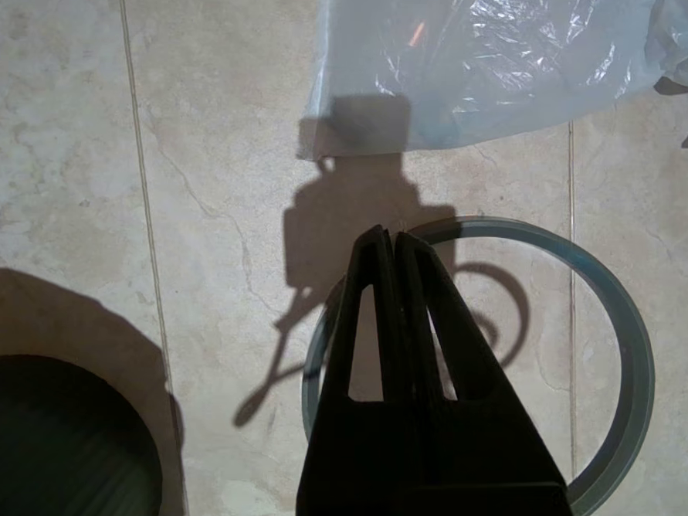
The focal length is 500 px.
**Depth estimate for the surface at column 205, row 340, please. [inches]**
14.4in

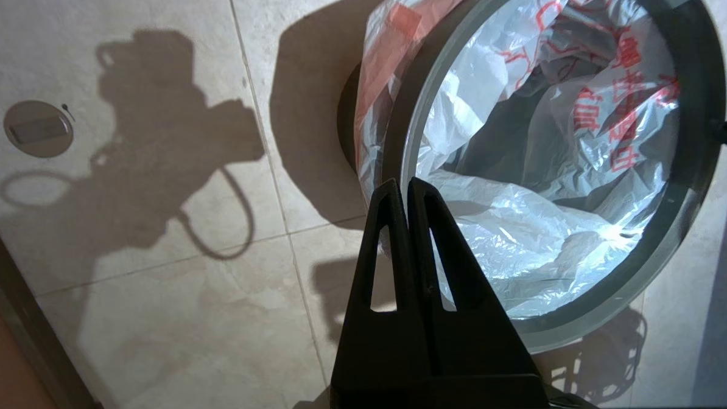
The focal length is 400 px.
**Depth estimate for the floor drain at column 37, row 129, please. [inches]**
16.2in

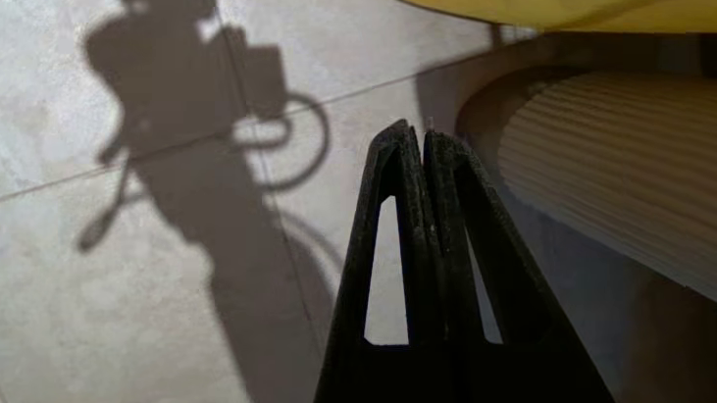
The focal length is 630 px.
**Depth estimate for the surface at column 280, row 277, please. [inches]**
26.7in

